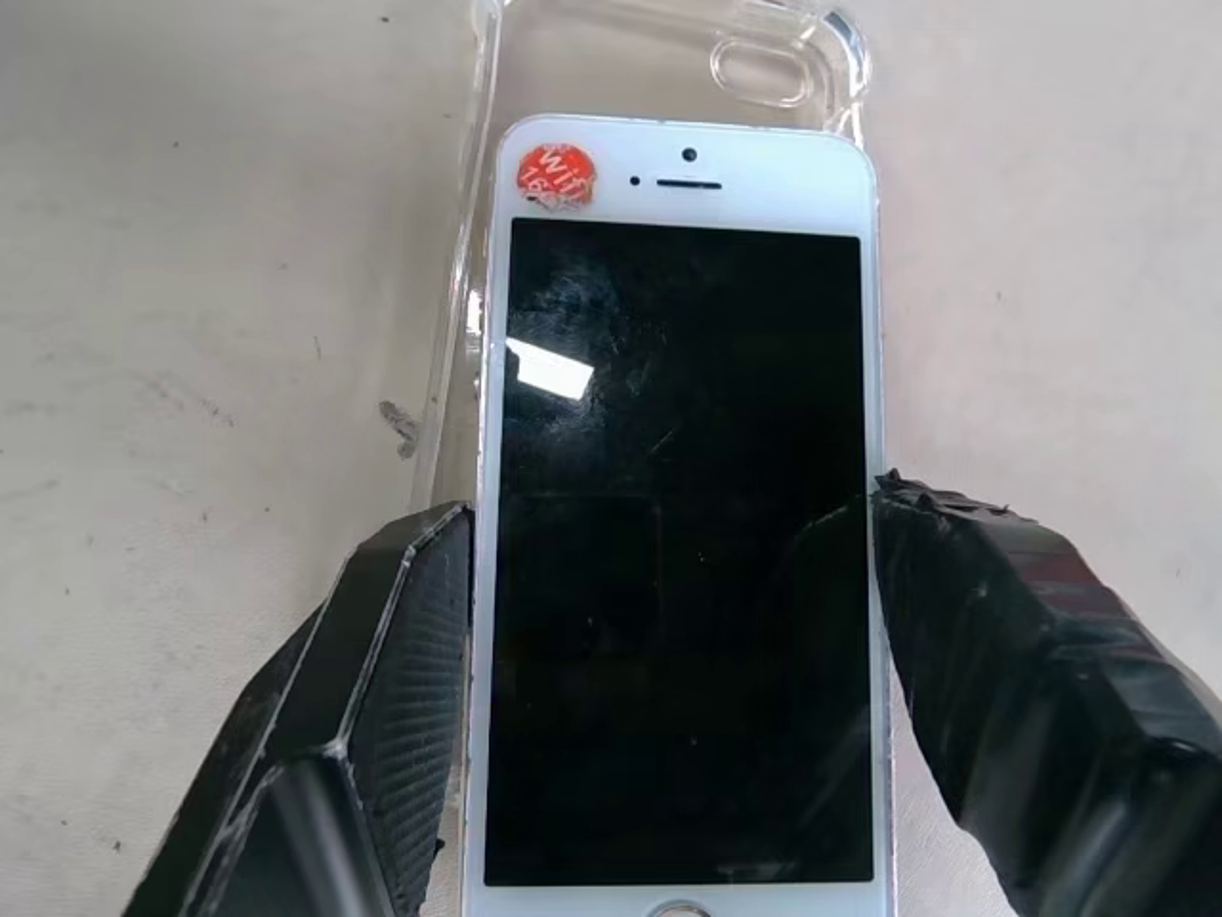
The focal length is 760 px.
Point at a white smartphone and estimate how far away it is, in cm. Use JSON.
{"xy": [680, 749], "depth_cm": 9.2}
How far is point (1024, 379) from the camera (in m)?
0.120
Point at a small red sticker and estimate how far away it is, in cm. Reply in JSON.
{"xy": [558, 172], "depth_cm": 10.3}
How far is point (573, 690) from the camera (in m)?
0.093
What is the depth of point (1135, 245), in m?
0.126
